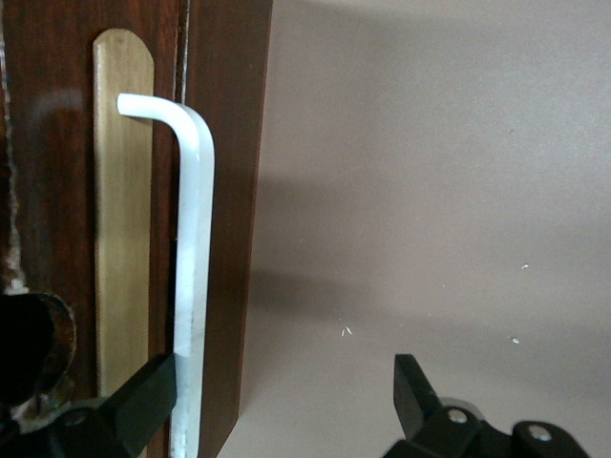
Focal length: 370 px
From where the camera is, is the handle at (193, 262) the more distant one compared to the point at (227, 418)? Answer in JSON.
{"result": false}
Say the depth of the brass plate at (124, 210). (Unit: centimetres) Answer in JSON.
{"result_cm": 13.7}
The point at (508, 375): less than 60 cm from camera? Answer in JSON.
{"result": true}
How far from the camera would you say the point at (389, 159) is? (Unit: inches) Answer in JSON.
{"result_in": 10.2}
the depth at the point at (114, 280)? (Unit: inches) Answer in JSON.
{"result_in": 5.4}
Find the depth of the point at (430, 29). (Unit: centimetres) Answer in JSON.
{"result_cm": 23.7}
